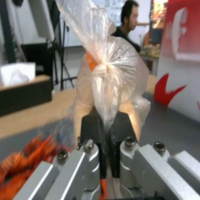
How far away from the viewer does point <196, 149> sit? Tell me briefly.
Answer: Around 0.345 meters.
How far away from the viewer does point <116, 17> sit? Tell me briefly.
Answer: Around 2.810 meters.
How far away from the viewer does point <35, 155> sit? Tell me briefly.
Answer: Around 0.270 meters.
